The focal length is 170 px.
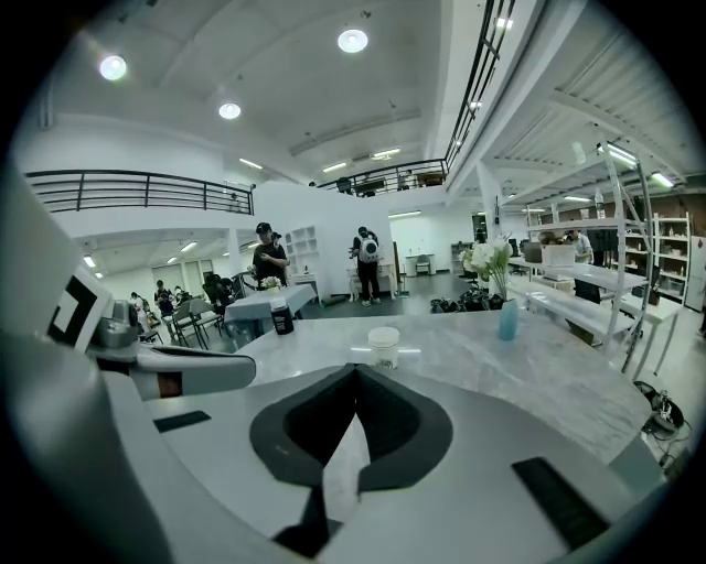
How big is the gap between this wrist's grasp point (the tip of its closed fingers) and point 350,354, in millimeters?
414

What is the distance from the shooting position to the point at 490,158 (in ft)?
6.11

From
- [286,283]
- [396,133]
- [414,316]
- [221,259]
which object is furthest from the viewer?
[396,133]

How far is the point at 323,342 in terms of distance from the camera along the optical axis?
58.4 centimetres

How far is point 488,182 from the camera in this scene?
6.535 ft

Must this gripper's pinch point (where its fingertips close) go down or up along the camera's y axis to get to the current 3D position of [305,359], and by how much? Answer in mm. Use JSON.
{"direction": "down", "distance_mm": 181}

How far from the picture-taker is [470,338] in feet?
1.46

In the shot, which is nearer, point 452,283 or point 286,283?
point 286,283

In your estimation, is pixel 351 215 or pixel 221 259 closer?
pixel 351 215

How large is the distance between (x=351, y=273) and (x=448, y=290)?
7.168ft

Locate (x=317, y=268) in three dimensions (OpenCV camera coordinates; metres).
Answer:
(-0.954, -0.395, 3.884)

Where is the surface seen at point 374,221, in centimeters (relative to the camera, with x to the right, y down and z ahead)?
(38.9, -141.5, 358.7)

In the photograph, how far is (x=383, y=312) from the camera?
2781 millimetres

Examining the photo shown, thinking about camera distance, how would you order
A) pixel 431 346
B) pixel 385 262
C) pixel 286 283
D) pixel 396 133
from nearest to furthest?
pixel 431 346, pixel 286 283, pixel 385 262, pixel 396 133

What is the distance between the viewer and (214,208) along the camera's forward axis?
3083 millimetres

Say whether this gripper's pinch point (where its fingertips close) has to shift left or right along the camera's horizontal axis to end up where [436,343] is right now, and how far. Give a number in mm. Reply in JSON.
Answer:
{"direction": "right", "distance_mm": 248}

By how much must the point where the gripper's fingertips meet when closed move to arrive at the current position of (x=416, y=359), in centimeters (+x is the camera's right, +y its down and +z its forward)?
(16.5, 14.7, 30.3)

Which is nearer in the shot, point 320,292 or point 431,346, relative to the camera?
point 431,346

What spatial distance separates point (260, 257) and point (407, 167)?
5277 mm

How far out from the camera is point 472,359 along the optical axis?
0.35m

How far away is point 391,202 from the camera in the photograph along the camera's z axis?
4581 mm

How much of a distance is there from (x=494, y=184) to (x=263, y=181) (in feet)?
21.71

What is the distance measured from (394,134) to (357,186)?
2.69 metres

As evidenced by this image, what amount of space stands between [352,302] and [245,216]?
148.69 inches

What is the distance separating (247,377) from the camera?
127mm

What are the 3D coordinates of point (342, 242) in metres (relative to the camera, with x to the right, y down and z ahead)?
(-0.339, -0.970, 3.761)

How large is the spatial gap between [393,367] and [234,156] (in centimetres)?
645.4
